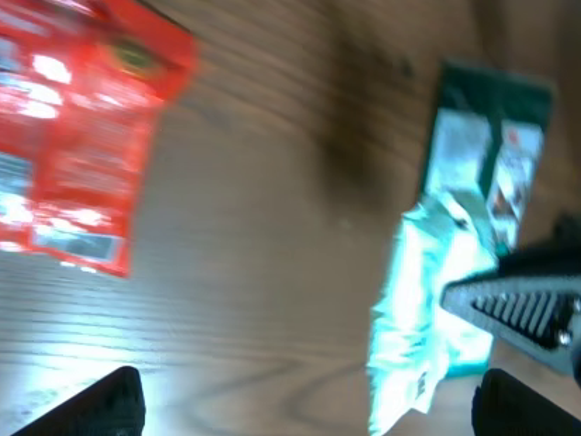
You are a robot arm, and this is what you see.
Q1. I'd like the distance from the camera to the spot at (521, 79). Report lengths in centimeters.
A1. 40.6 centimeters

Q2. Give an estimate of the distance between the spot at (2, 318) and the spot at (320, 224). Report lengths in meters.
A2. 0.222 meters

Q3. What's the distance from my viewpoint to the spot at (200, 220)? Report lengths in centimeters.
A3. 31.8 centimeters

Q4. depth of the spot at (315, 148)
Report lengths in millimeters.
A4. 341 millimeters

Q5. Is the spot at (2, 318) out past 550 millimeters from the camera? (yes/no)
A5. no

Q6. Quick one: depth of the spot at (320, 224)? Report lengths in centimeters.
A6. 35.9 centimeters

